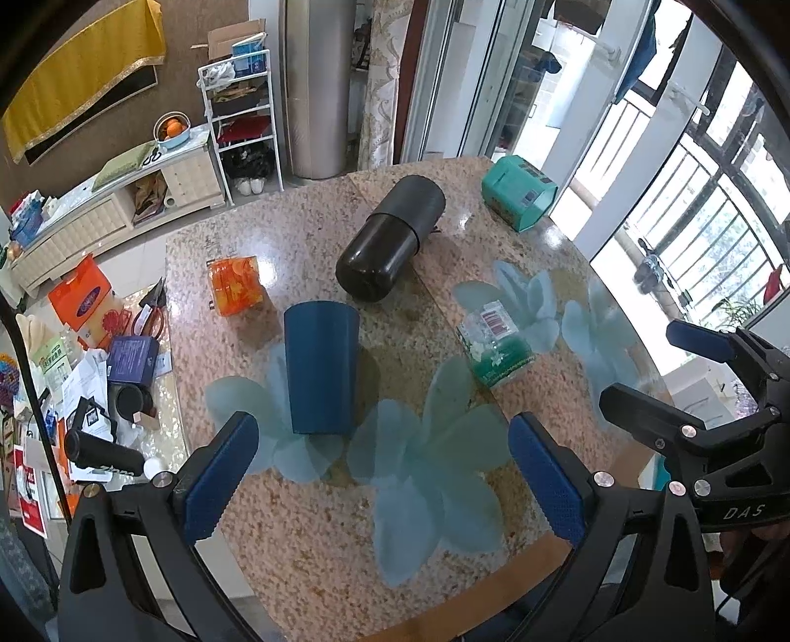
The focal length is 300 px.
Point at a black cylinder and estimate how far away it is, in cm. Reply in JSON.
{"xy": [389, 247], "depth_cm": 32.0}
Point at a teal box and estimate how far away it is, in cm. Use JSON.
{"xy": [519, 193], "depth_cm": 39.4}
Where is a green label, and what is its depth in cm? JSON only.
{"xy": [493, 345], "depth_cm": 28.6}
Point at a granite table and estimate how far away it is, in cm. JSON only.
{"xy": [315, 534], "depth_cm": 23.5}
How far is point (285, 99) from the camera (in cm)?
114.1
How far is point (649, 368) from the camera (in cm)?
36.7
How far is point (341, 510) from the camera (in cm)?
25.0
